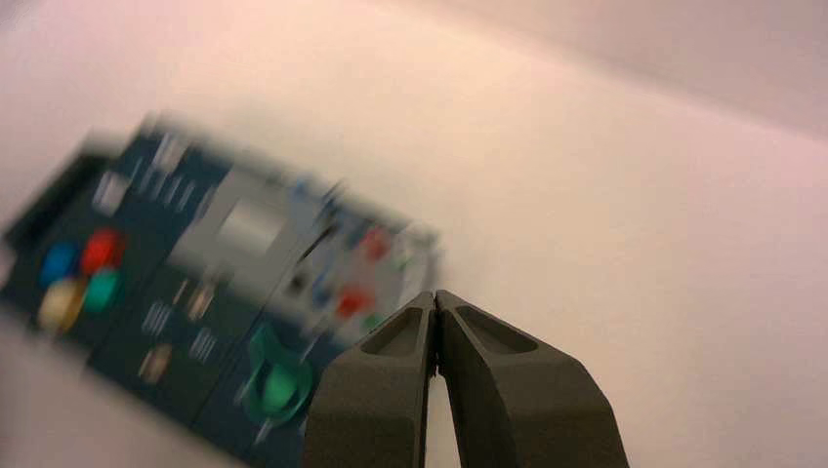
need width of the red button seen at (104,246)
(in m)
About 0.029 meters, judging by the image.
